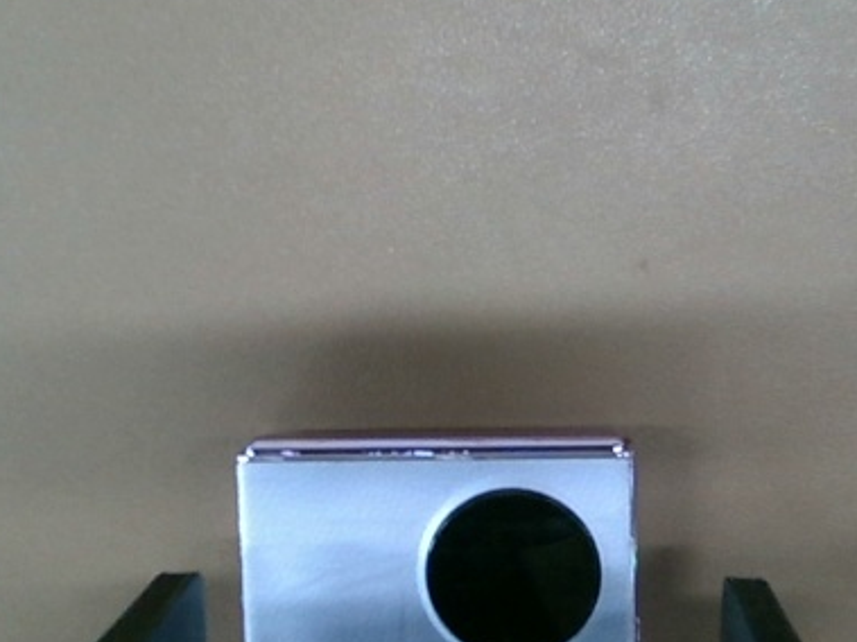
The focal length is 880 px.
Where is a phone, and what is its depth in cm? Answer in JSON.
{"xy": [439, 622], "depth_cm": 16.2}
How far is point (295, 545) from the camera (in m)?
0.163
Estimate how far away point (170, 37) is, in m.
0.173
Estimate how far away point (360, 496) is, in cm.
16.2
